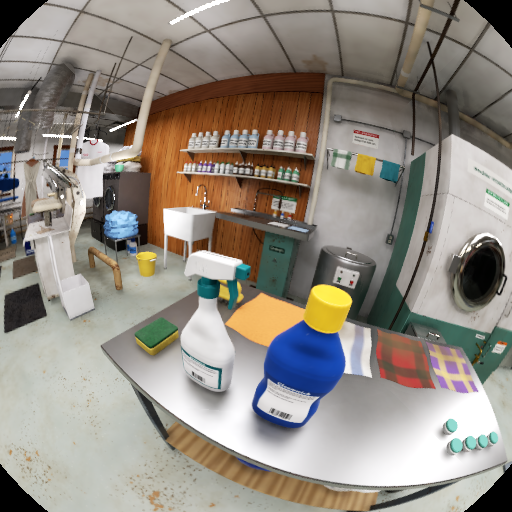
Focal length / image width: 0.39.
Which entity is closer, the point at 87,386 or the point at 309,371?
the point at 309,371

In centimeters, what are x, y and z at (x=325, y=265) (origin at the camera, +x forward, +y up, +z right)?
(169.7, -8.5, 61.9)

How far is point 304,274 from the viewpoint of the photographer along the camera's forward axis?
2.419m

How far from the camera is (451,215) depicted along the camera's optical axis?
31.87 inches

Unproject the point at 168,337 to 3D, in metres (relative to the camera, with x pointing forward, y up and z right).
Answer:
(0.404, -0.189, -0.203)

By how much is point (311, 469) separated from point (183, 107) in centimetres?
392.6

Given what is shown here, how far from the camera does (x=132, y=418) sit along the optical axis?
28.22 inches

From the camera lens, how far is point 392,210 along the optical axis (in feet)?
5.906

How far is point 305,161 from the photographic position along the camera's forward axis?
199.9 centimetres

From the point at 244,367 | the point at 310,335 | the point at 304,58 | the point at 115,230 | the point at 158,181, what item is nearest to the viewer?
the point at 310,335

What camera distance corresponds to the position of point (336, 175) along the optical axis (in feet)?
6.493

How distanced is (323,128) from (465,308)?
2.185 metres

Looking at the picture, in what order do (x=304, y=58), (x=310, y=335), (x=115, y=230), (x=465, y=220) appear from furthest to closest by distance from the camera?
(x=115, y=230), (x=304, y=58), (x=465, y=220), (x=310, y=335)

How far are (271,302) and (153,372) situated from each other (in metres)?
0.449

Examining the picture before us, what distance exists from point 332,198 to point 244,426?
2.224 m

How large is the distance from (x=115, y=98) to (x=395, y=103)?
4.674 meters

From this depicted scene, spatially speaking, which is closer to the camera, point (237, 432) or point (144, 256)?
point (237, 432)

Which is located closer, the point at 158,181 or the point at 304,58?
the point at 304,58

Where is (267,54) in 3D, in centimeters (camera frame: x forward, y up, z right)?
(144.6, 232.5, 13.3)

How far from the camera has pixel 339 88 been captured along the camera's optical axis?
1.637 m

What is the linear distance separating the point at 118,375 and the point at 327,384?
4.737 feet

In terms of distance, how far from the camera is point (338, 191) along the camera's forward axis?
6.616 feet

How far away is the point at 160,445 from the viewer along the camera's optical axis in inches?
24.50
